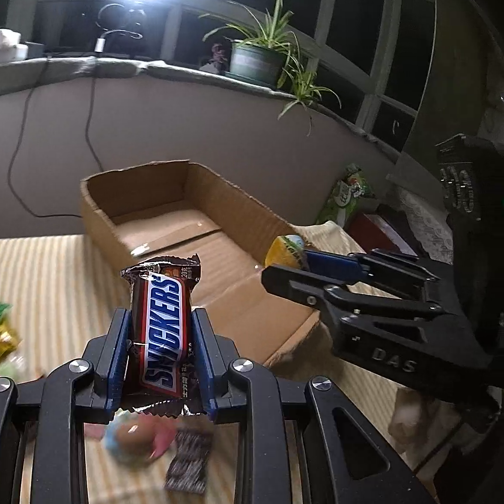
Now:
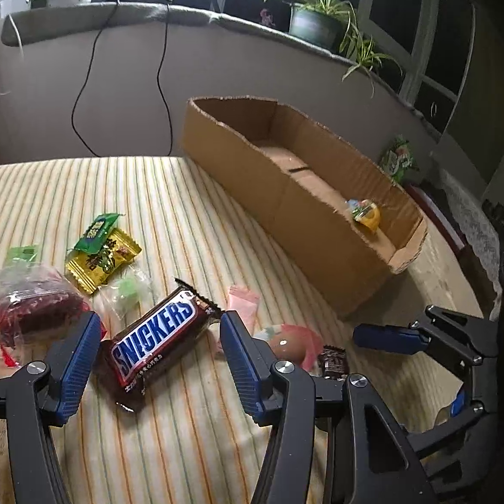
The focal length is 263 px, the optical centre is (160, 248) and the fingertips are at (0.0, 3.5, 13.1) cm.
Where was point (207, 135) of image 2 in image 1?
[92, 220]
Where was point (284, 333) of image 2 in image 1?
[136, 420]
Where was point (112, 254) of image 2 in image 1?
out of view
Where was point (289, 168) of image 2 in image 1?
[188, 237]
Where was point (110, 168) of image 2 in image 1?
[14, 251]
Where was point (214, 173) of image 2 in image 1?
[105, 254]
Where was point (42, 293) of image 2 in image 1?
out of view
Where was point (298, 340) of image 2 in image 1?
[148, 426]
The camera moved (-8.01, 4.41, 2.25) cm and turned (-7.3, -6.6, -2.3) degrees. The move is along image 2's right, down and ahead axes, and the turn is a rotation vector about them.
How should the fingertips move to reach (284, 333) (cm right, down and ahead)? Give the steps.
Same point in image 1: (136, 420)
Lens distortion: too large to triangulate
Depth by eye ≈ 14.5 cm
Right of the camera ≈ 7.7 cm
Down from the camera ≈ 5.3 cm
From the fingertips = (right, down, depth) - fingertips = (7.7, 5.3, 14.5) - (0.0, 3.5, 13.1) = (7.7, 1.8, 1.4) cm
Is that point where the fingertips would close? no
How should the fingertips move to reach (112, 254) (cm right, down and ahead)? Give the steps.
Same point in image 1: out of view, so can't triangulate
Depth by eye ≈ 17.0 cm
Right of the camera = (x - centre x) × depth / focal length = (112 - 160) × 17.0 / 263 = -3.1 cm
Down from the camera = (y - centre y) × depth / focal length = (254 - 248) × 17.0 / 263 = 0.4 cm
From the fingertips = (right, down, depth) - fingertips = (-3.1, 0.4, 17.0) - (0.0, 3.5, 13.1) = (-3.1, -3.1, 3.9) cm
Is that point where the fingertips would close? no
